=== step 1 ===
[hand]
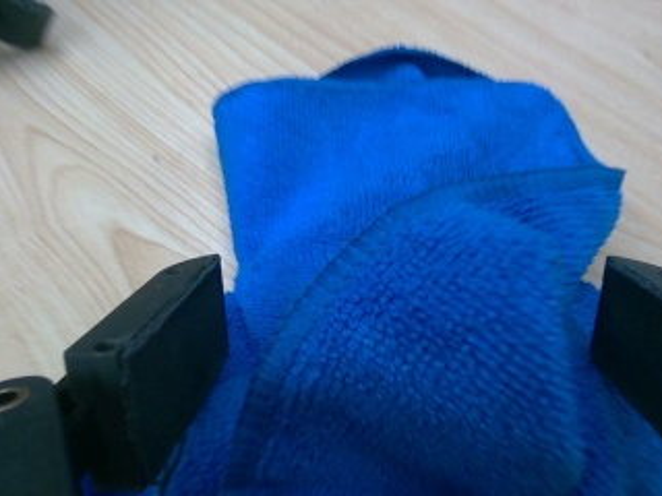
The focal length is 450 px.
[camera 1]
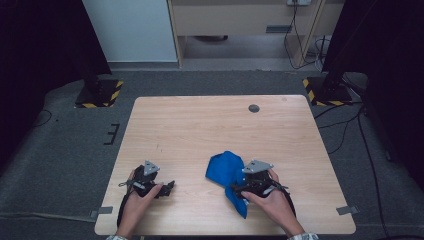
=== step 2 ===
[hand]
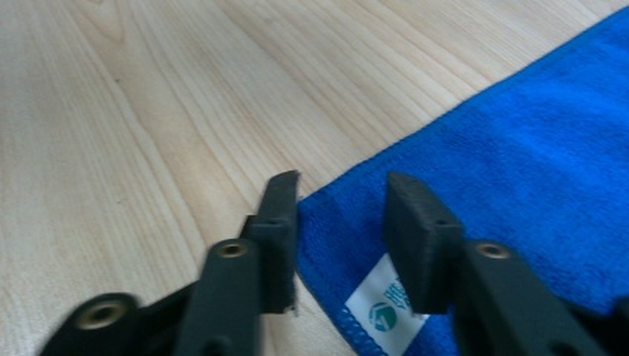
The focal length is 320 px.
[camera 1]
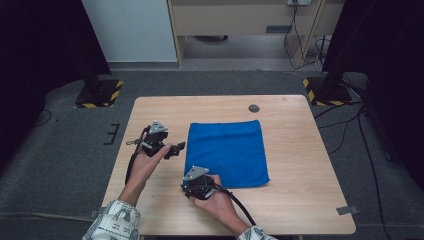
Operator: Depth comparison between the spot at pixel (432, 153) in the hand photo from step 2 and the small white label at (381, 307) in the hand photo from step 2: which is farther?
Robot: spot at pixel (432, 153) in the hand photo from step 2
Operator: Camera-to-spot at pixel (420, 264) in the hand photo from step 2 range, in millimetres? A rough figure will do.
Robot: 71
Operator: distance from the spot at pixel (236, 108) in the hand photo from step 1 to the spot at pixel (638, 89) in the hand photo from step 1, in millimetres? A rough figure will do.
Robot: 175
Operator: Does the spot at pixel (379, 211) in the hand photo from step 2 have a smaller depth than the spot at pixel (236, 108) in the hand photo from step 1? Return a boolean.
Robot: True
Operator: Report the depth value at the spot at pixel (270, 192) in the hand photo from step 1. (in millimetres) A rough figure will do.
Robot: 158
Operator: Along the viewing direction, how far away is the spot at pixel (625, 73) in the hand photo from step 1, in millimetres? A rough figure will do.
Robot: 196
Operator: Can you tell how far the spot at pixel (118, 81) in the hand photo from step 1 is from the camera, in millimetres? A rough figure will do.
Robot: 213
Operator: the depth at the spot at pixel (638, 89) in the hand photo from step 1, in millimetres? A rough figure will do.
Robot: 190
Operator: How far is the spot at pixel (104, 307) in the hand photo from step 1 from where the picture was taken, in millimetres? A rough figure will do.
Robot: 153
